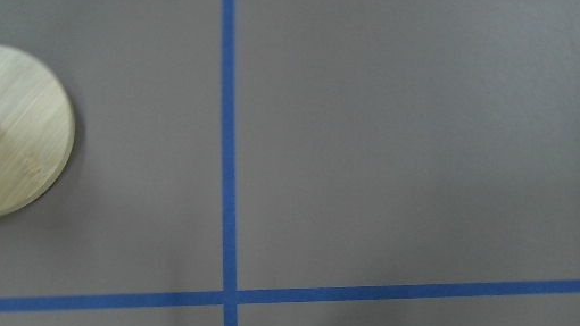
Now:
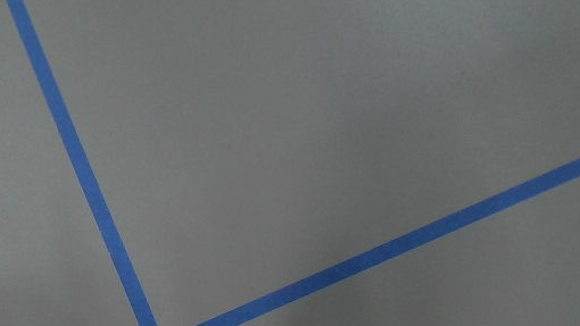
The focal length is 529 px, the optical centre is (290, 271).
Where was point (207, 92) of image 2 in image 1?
[343, 119]
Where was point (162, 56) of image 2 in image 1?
[319, 79]
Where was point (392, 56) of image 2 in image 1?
[490, 149]
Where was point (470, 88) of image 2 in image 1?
[538, 195]
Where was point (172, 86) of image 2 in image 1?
[318, 104]
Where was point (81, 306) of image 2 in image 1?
[183, 239]
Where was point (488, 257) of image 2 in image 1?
[507, 325]
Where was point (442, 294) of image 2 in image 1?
out of view
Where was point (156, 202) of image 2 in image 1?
[272, 184]
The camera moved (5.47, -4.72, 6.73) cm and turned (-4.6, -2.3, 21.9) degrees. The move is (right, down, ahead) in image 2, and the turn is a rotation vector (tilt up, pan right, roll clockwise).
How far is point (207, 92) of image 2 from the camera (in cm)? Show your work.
In image 1: (343, 119)
Lens distortion: small
With the camera's turn undone = (343, 119) rotated by (4.6, 2.3, -21.9) degrees = (295, 59)
Shift in x = 295 - 207 = 88 px
Pixels from centre = 295 - 290 = 5 px
Depth = (focal length * move right - pixels from centre * move ahead) / shift = (529 * 5.47 - 5 * 6.73) / 88 = (2893.63 - 33.65) / 88 = 2859.98 / 88 = 32.5 cm
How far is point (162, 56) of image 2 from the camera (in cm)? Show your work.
In image 1: (319, 79)
Lens distortion: small
With the camera's turn undone = (319, 79) rotated by (4.6, 2.3, -21.9) degrees = (257, 29)
Shift in x = 257 - 162 = 95 px
Pixels from centre = 257 - 290 = -33 px
Depth = (focal length * move right - pixels from centre * move ahead) / shift = (529 * 5.47 - (-33) * 6.73) / 95 = (2893.63 - (-222.09)) / 95 = 3115.72 / 95 = 32.8 cm
